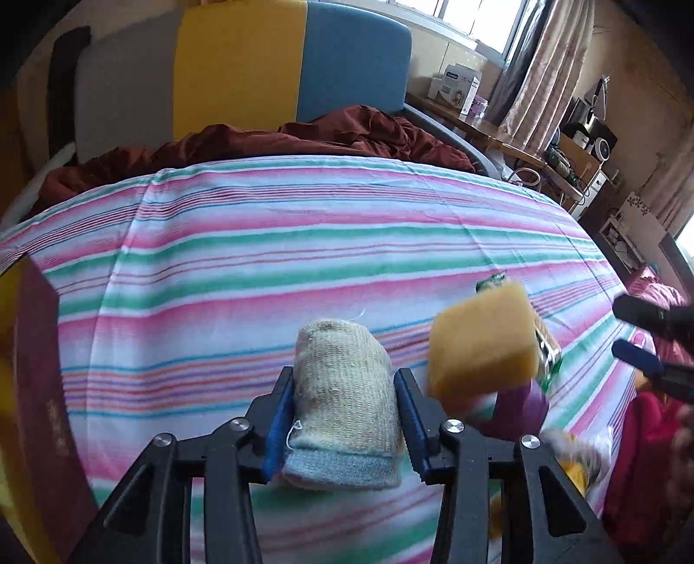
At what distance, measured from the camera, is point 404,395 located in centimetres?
9.7

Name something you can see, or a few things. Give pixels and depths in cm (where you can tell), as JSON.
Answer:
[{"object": "yellow sponge", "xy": [482, 343], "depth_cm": 12.9}, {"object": "rolled beige sock", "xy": [343, 391], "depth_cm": 10.0}, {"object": "bedspread", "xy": [304, 226], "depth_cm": 22.3}, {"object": "dark red box", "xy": [39, 391]}]

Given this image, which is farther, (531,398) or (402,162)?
(402,162)

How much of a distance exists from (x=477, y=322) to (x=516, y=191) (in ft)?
1.589

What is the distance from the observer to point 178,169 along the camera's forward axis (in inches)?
9.95

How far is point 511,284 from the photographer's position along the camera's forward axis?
0.473 feet

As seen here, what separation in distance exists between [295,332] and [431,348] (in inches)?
3.31

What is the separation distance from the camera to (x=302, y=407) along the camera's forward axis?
0.323 ft

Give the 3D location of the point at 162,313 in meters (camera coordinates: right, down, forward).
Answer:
(-0.124, 0.006, 0.150)

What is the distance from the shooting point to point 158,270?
0.556ft

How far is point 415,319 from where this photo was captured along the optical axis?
0.621 feet

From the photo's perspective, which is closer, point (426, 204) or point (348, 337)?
point (348, 337)

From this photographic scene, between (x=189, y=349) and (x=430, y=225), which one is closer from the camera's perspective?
(x=189, y=349)

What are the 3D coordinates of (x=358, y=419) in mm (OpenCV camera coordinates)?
(5, 44, 94)

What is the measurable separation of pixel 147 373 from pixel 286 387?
0.101 metres

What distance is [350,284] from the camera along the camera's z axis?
195mm

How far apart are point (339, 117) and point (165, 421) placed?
53.4 centimetres

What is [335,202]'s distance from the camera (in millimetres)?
255
